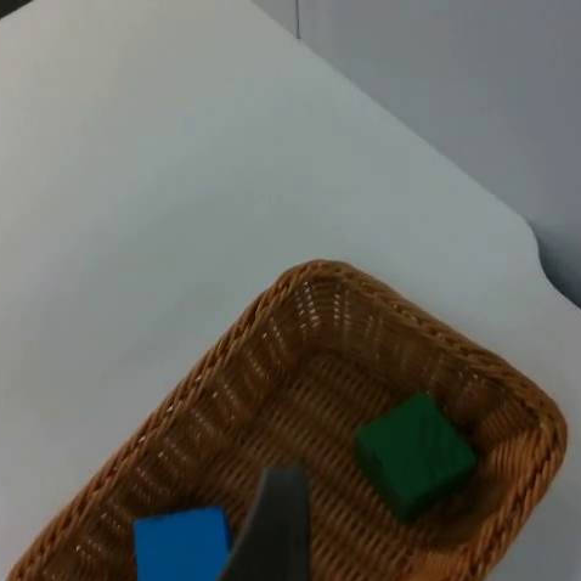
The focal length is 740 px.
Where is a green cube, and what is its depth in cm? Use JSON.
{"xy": [415, 453], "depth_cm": 41.2}
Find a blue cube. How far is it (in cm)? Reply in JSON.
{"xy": [182, 545], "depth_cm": 39.9}
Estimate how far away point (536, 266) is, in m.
0.533
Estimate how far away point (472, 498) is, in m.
0.440
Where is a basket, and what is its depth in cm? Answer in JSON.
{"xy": [231, 353], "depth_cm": 45.0}
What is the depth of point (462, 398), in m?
0.456
